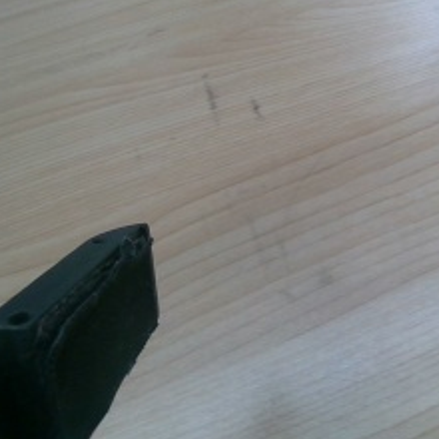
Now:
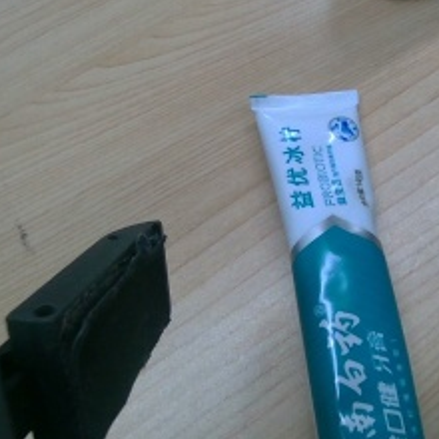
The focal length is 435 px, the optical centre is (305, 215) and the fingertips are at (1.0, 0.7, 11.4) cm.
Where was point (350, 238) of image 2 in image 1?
out of view
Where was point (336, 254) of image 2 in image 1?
out of view
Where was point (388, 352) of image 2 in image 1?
out of view
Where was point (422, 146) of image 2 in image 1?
out of view
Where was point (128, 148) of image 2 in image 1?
[347, 60]
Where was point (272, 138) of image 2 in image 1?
out of view
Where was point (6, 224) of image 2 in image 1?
[242, 99]
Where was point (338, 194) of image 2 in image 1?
out of view
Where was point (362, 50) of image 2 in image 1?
out of view
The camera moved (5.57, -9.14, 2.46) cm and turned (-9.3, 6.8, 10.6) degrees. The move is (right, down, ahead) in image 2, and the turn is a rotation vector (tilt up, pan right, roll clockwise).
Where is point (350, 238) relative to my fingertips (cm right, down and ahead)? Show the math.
In image 1: out of view, so can't triangulate
Depth ~ 15.0 cm
Right of the camera = (x - centre x) * depth / focal length = (350 - 305) * 15.0 / 435 = 1.6 cm
Down from the camera = (y - centre y) * depth / focal length = (238 - 215) * 15.0 / 435 = 0.8 cm
From the fingertips = (right, down, depth) - fingertips = (1.6, 0.8, 15.0) - (1.0, 0.7, 11.4) = (0.6, 0.1, 3.6) cm
Between the fingers? no
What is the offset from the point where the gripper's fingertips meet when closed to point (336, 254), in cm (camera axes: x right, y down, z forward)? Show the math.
In image 1: out of view, so can't triangulate
Depth ~ 14.6 cm
Right of the camera = (x - centre x) * depth / focal length = (336 - 305) * 14.6 / 435 = 1.0 cm
Down from the camera = (y - centre y) * depth / focal length = (254 - 215) * 14.6 / 435 = 1.3 cm
From the fingertips = (right, down, depth) - fingertips = (1.0, 1.3, 14.6) - (1.0, 0.7, 11.4) = (0.0, 0.6, 3.2) cm
Between the fingers? no
